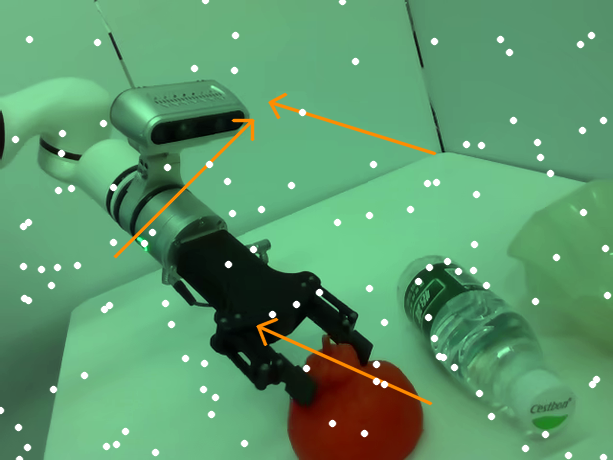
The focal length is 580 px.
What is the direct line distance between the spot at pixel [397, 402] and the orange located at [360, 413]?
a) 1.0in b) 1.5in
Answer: a) 1.0in
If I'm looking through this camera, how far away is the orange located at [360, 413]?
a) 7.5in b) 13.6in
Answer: b) 13.6in
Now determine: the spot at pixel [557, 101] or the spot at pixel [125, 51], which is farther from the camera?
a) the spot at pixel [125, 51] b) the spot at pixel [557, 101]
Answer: a) the spot at pixel [125, 51]
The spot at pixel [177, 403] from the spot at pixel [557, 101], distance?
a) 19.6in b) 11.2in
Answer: a) 19.6in
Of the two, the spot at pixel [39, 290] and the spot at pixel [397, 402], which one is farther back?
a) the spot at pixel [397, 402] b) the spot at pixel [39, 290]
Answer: b) the spot at pixel [39, 290]
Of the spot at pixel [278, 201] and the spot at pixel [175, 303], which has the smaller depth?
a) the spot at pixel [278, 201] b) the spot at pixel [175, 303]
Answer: b) the spot at pixel [175, 303]
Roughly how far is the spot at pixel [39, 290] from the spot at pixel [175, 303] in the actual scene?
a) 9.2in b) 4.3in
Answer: a) 9.2in
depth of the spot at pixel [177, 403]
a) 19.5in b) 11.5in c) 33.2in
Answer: a) 19.5in
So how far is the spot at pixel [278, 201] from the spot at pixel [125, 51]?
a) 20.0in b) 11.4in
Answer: b) 11.4in
